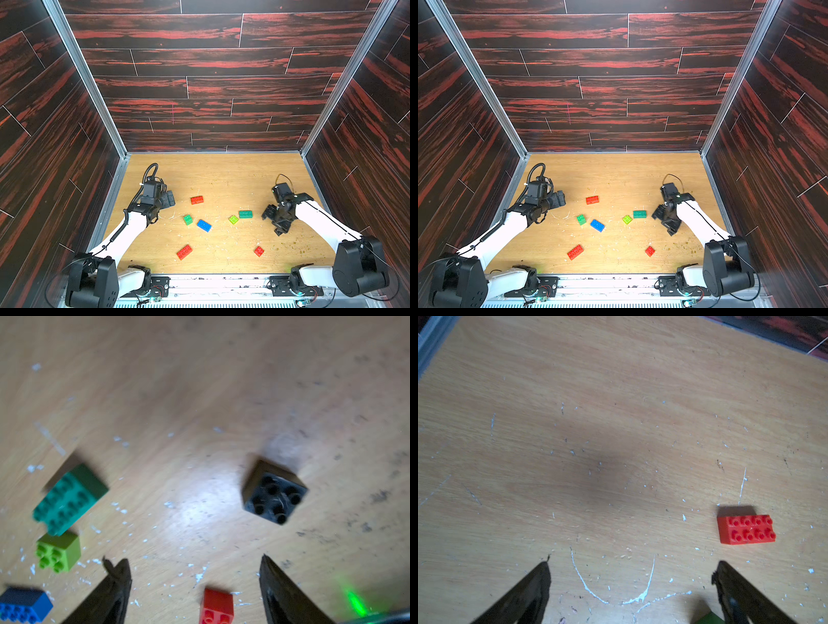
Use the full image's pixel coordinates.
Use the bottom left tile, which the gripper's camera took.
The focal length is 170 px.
Operator: How far to the side of the end effector does the black brick seen at (274, 494) lie? Reply in plain English.
Robot: 5.5 centimeters right, roughly.
Operator: Forward gap along the gripper's axis between gripper tips and the black brick seen at (274, 494)? Reply in plain English.
Robot: I'd say 3.3 centimeters.
Operator: Operator here: in the gripper camera, should I jog up or down to aim at the black brick seen at (274, 494)? Reply in plain English.
Robot: Move the hand up.
